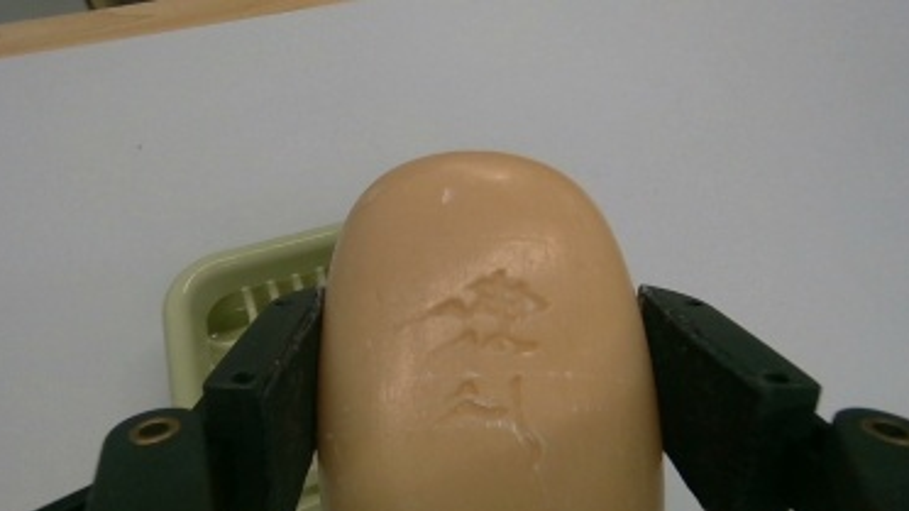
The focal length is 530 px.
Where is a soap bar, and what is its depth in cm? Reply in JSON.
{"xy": [487, 424], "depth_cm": 7.3}
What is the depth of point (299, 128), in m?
0.253
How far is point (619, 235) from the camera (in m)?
0.226
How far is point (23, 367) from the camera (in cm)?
18.1
